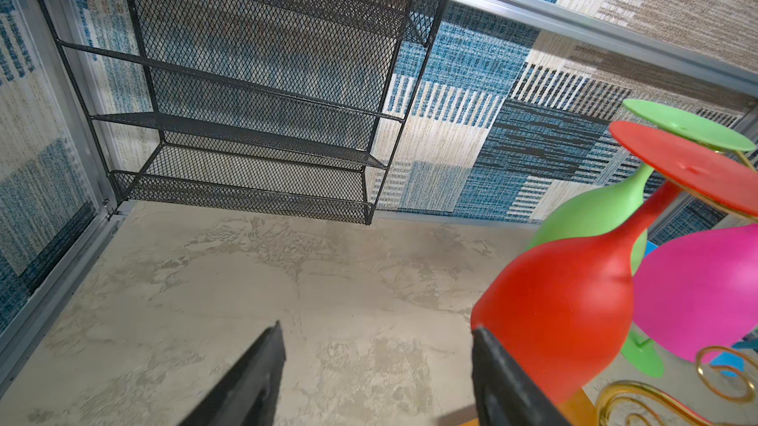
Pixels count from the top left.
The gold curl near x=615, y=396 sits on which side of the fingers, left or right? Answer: Looks like right.
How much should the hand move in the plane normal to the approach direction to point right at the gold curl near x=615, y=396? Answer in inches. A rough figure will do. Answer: Move 8 in to the right and 7 in down.
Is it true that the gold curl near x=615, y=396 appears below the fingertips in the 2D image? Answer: Yes.
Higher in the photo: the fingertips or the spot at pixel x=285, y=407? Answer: The fingertips are higher in the photo.
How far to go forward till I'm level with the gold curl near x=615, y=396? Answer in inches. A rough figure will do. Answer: Close to 3 in.
